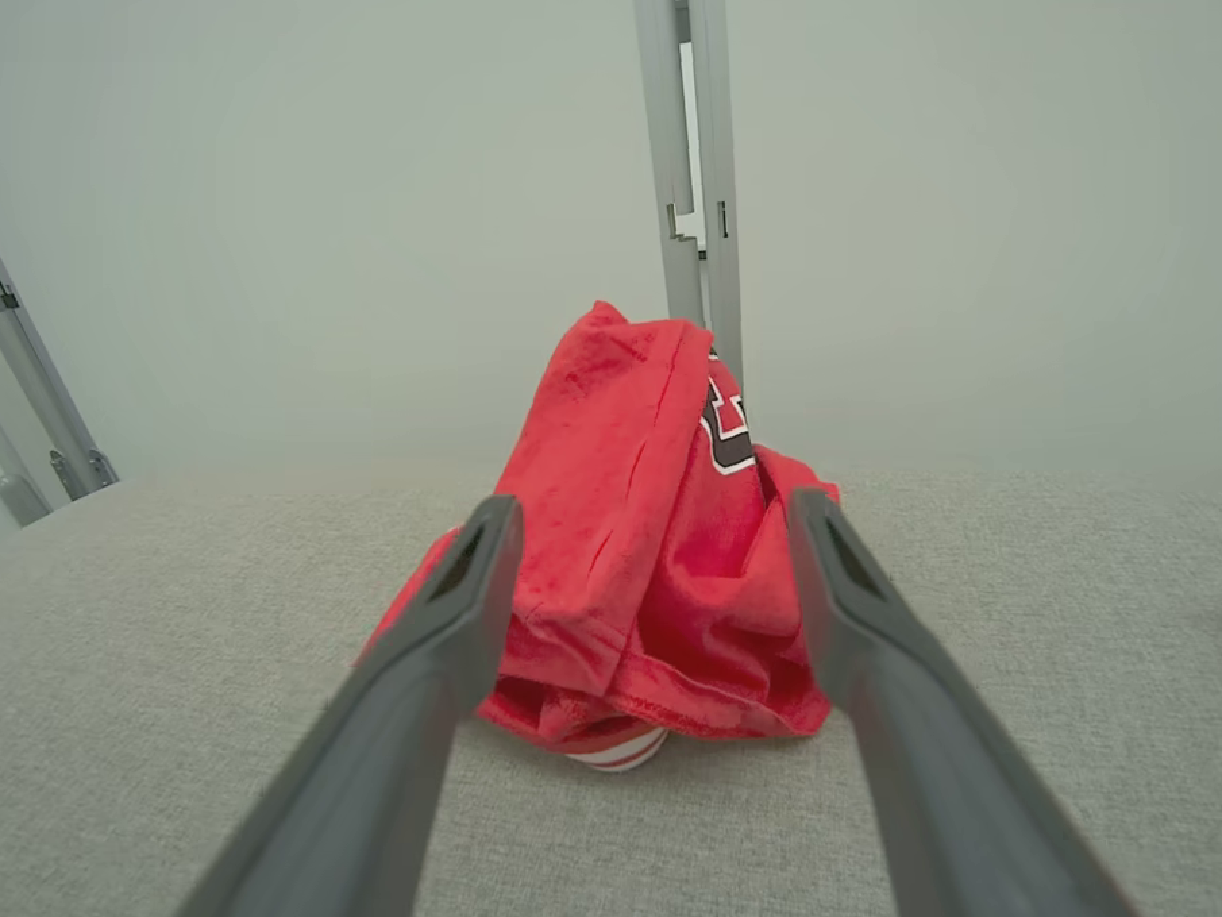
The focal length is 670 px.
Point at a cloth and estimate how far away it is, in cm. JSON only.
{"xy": [658, 639], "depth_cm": 22.5}
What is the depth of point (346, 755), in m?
0.07
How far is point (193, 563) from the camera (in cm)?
41.4
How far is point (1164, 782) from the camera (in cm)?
21.3
